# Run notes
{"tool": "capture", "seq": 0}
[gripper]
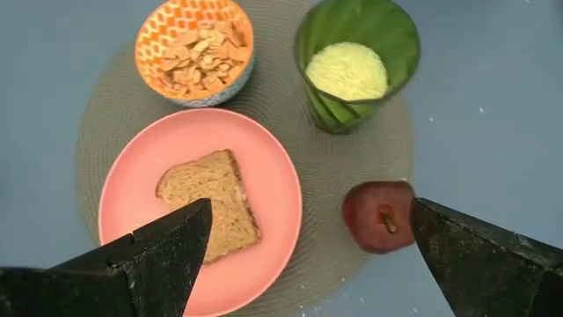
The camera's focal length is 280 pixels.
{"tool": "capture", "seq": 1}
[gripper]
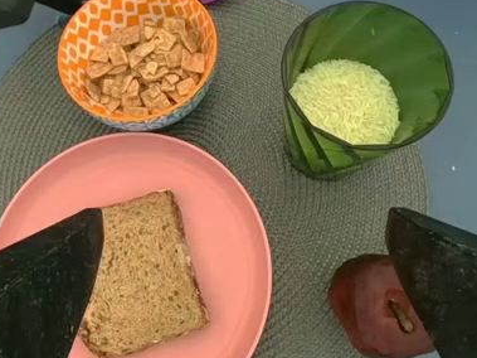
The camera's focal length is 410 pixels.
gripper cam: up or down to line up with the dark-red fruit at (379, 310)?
Down.

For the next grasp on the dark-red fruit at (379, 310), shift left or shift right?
Right.

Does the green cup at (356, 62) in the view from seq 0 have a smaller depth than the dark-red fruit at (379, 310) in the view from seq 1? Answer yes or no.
No.

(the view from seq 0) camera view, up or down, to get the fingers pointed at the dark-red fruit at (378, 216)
Down.

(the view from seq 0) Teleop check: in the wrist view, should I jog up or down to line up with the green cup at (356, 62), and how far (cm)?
Up 4.9 cm.

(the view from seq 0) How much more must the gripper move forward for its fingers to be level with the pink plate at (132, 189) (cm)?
Roughly 16.3 cm.

